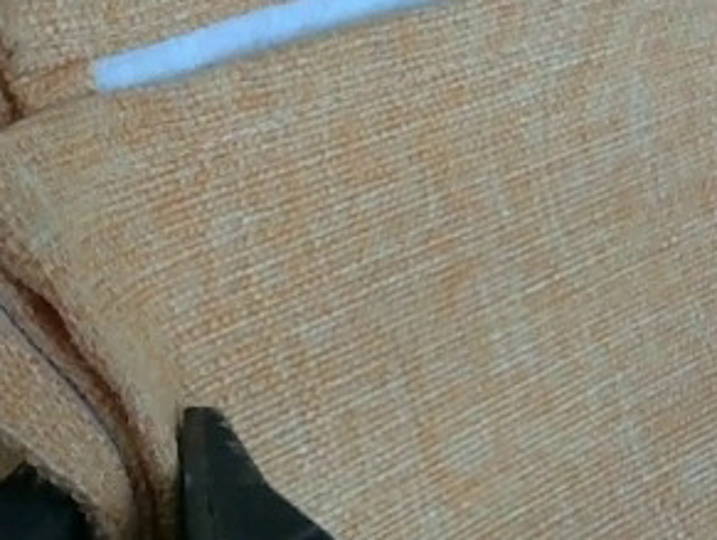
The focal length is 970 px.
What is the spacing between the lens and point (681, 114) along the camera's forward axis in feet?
0.695

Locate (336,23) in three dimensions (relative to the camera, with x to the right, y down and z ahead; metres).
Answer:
(-0.004, -0.043, 0.171)

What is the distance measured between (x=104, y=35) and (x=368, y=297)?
62mm

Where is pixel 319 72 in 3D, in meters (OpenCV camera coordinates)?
(-0.007, -0.033, 0.166)

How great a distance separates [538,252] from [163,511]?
0.101 metres

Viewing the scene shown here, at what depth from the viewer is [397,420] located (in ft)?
0.557

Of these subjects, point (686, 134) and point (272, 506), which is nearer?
point (272, 506)

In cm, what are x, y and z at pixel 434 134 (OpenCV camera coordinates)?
(1.3, -2.4, 17.9)

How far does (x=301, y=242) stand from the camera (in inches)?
6.44

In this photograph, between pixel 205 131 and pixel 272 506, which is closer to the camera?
pixel 272 506

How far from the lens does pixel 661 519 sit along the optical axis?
7.82 inches

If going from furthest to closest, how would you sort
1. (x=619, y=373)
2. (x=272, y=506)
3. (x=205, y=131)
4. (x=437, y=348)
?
(x=619, y=373) → (x=437, y=348) → (x=205, y=131) → (x=272, y=506)

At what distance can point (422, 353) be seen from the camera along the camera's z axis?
17.4 centimetres

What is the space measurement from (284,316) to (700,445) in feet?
0.320

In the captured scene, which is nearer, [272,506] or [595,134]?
[272,506]

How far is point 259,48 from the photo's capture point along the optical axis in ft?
0.533

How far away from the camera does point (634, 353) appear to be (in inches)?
7.93

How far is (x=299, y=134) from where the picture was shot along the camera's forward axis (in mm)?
164

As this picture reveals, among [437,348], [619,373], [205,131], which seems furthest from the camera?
[619,373]

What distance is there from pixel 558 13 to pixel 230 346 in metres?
0.092

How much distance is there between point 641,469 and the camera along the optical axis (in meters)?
0.198

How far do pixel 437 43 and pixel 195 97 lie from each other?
48mm
